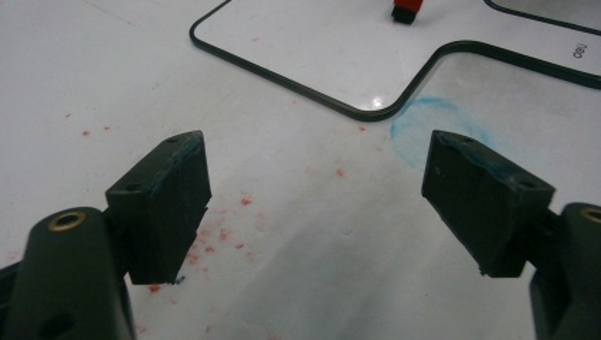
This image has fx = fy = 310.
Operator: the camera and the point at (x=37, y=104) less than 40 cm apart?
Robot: yes
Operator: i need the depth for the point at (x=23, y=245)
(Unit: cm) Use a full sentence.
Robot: The distance between the lens and the point at (x=23, y=245) is 14.1 cm.
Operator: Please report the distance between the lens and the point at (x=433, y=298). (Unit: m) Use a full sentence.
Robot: Along the camera's viewing axis, the point at (x=433, y=298) is 0.113 m out.
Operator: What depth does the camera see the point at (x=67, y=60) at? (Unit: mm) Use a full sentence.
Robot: The point at (x=67, y=60) lies at roughly 220 mm from the camera.
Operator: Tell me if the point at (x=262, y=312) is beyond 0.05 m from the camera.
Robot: yes
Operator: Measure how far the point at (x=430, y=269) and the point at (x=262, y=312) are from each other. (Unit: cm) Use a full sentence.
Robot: The distance from the point at (x=430, y=269) to the point at (x=262, y=312) is 6.6 cm.
